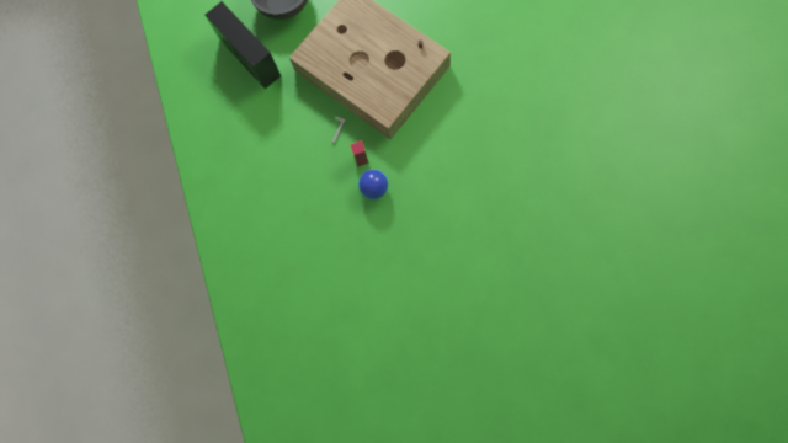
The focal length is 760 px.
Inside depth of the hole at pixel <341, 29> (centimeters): 1.4
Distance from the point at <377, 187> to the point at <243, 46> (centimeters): 28.2
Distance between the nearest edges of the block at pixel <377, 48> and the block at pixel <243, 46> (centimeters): 2.1
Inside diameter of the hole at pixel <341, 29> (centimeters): 1.6
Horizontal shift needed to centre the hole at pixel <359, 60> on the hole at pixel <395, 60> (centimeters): 5.2
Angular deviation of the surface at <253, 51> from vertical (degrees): 90
